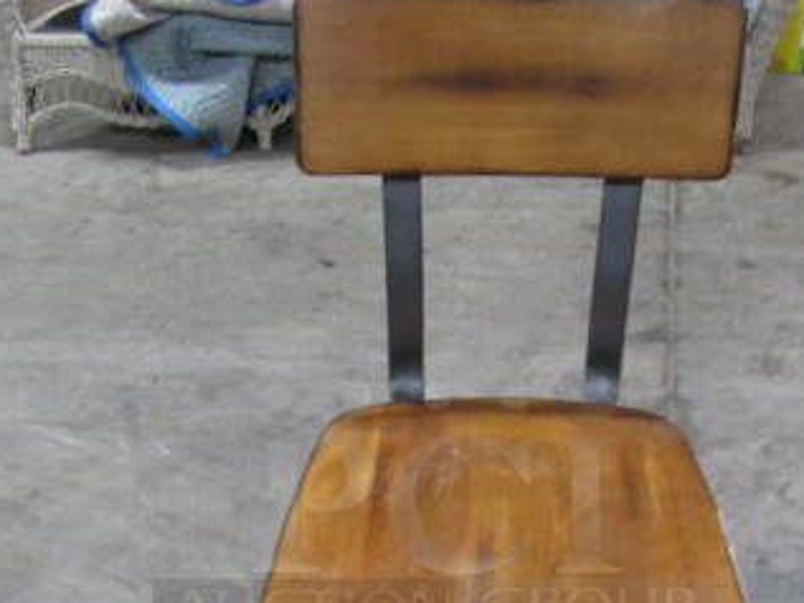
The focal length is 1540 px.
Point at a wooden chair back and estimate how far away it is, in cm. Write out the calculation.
Pixel: (516, 84)
Edge pixels: (298, 84), (734, 84)
Apparent span = 734 - 298 = 436 px
True span ≈ 39.8 cm
Distance = focal length × true span / apparent span = 1540 × 39.8 / 436 = 140.6 cm
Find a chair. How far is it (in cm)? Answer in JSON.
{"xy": [505, 480], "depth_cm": 135.3}
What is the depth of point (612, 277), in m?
1.455
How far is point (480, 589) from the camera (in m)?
1.239
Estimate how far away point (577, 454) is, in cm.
138.5
